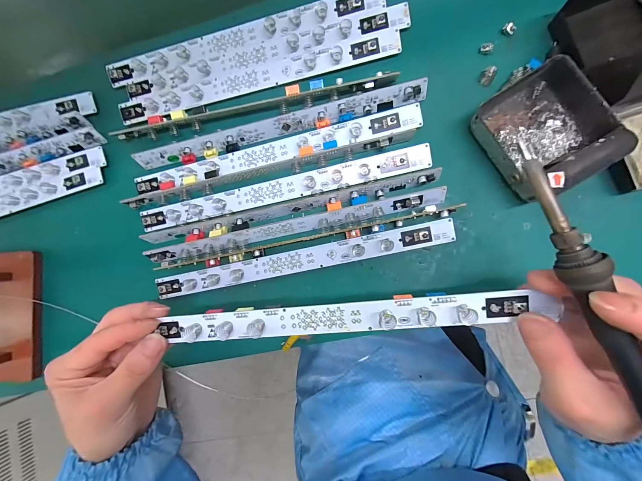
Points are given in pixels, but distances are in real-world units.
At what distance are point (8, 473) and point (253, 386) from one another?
601 mm

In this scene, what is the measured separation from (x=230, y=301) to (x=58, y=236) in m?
0.23

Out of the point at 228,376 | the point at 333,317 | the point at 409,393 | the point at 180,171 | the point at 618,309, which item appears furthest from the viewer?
the point at 228,376

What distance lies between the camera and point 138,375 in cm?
20.4

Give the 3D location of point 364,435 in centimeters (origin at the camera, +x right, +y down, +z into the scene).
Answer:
(5.3, 23.7, 34.2)

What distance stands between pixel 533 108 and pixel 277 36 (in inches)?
9.64

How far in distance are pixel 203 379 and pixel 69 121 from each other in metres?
0.96

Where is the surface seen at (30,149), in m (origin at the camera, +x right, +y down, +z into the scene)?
(-0.316, -0.100, 0.307)

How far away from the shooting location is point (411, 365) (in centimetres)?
36.8

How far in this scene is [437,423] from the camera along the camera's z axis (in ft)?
1.11

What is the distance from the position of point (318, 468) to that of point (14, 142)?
1.704 ft

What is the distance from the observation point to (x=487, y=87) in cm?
25.3

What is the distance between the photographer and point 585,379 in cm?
16.4

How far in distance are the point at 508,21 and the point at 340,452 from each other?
0.49m

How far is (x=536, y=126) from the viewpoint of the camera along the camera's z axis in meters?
0.25

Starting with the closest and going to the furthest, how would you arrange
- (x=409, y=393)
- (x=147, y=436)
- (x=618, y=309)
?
(x=618, y=309)
(x=147, y=436)
(x=409, y=393)

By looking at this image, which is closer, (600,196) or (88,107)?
(600,196)

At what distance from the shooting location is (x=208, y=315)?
0.21 meters

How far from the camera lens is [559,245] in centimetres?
15.3

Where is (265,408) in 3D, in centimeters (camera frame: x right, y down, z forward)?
(-19.8, 60.1, 100.4)

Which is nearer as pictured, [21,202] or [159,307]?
[159,307]

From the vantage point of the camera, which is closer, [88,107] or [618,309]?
[618,309]

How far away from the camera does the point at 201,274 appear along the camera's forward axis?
27.8cm
